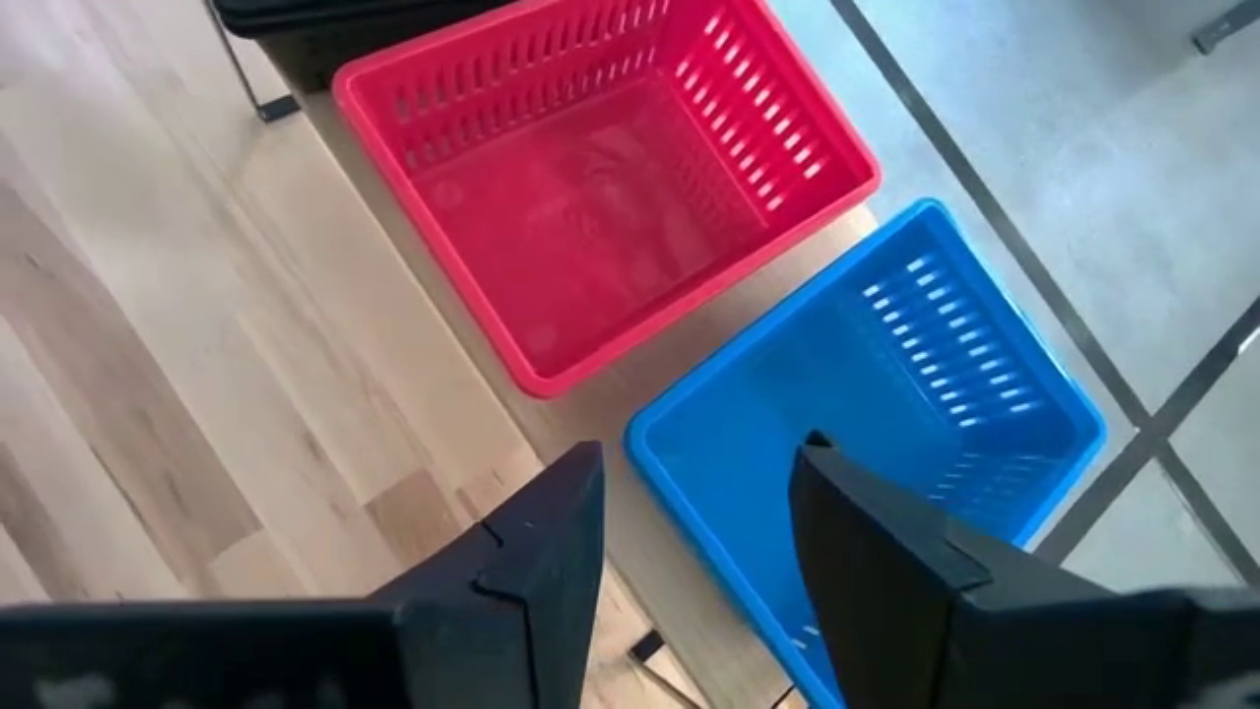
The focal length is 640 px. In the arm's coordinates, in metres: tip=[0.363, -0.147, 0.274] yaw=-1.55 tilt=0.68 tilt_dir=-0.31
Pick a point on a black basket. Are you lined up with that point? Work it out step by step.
Black basket: pixel (312, 32)
Spot straight below the gripper: (533, 517)
Offset right in the picture: about -0.107 m
Offset up in the picture: about 0.161 m
Picture right, in the arm's axes = (cos(yaw), sin(yaw)) = (cos(-1.55), sin(-1.55)) = (0.021, -1.000)
Picture up, in the arm's axes = (-sin(yaw), cos(yaw)) = (1.000, 0.021)
Move = offset right * picture right + offset up * picture up = -0.107 * (0.021, -1.000) + 0.161 * (1.000, 0.021) = (0.159, 0.110) m
New position = tip + move = (0.363, -0.147) + (0.159, 0.110) = (0.522, -0.037) m
Distance to move = sqrt(0.159^2 + 0.110^2) = 0.193 m
Lined up (within 0.02 m)? 0.193 >= 0.02, so no
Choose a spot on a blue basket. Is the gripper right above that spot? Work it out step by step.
Blue basket: pixel (898, 361)
Spot straight below the gripper: (533, 517)
Offset right in the picture: about 0.141 m
Offset up in the picture: about 0.064 m
Picture right, in the arm's axes = (cos(yaw), sin(yaw)) = (cos(-1.55), sin(-1.55)) = (0.021, -1.000)
Picture up, in the arm's axes = (-sin(yaw), cos(yaw)) = (1.000, 0.021)
Move = offset right * picture right + offset up * picture up = 0.141 * (0.021, -1.000) + 0.064 * (1.000, 0.021) = (0.067, -0.140) m
New position = tip + move = (0.363, -0.147) + (0.067, -0.140) = (0.430, -0.287) m
Distance to move = sqrt(0.067^2 + (-0.140)^2) = 0.155 m
Lined up (within 0.02 m)? 0.155 >= 0.02, so no
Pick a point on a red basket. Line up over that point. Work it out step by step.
Red basket: pixel (615, 146)
Spot straight below the gripper: (533, 517)
Offset right in the picture: about 0.010 m
Offset up in the picture: about 0.147 m
Picture right, in the arm's axes = (cos(yaw), sin(yaw)) = (cos(-1.55), sin(-1.55)) = (0.021, -1.000)
Picture up, in the arm's axes = (-sin(yaw), cos(yaw)) = (1.000, 0.021)
Move = offset right * picture right + offset up * picture up = 0.010 * (0.021, -1.000) + 0.147 * (1.000, 0.021) = (0.147, -0.007) m
New position = tip + move = (0.363, -0.147) + (0.147, -0.007) = (0.510, -0.154) m
Distance to move = sqrt(0.147^2 + (-0.007)^2) = 0.147 m
Lined up before the move (within 0.02 m)? 0.147 >= 0.02, so no
